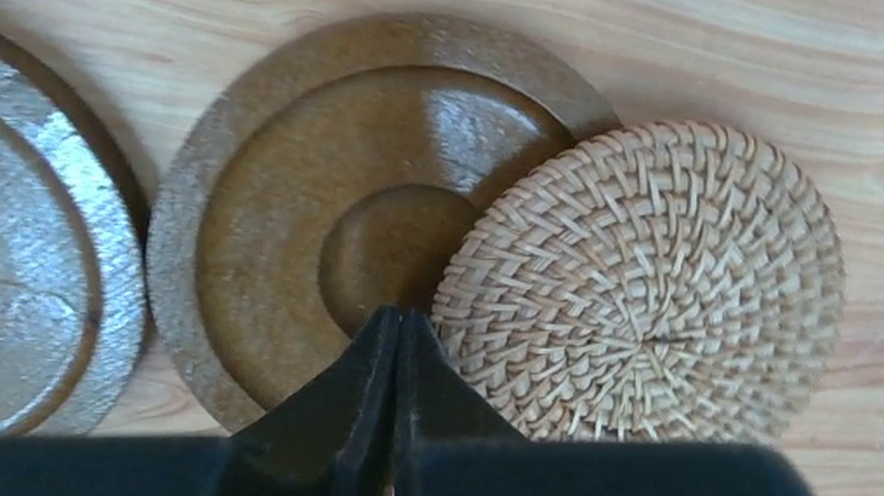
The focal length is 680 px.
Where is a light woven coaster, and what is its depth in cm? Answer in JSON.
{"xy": [648, 290], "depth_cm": 13.9}
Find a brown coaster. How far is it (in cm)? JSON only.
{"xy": [323, 191], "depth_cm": 13.8}
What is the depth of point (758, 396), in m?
0.147
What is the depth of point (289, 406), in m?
0.091
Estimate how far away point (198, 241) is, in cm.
13.7
